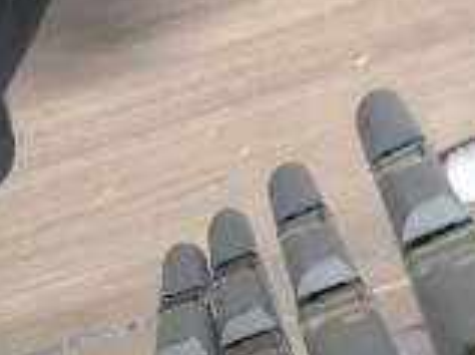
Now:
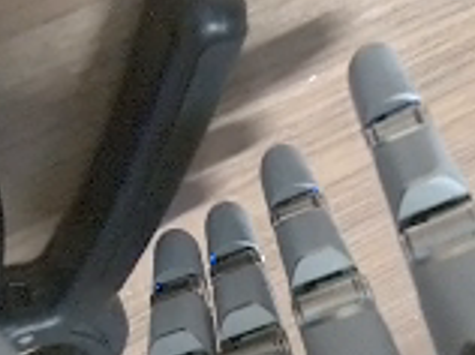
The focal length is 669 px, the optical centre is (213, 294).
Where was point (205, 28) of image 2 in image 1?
out of view
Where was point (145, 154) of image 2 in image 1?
out of view
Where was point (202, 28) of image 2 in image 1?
out of view
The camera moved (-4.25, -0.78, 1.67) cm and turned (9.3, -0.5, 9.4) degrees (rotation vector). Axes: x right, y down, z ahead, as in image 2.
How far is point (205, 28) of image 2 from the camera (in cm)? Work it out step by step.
Match in image 1: out of view, so can't triangulate
Depth by eye: about 13.4 cm
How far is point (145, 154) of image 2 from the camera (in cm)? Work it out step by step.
Match in image 1: out of view, so can't triangulate
Depth by eye: about 15.5 cm
